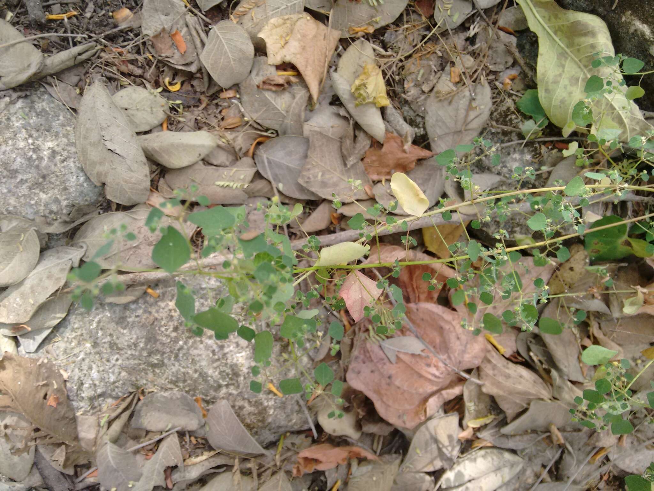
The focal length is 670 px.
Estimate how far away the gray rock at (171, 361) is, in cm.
62.3
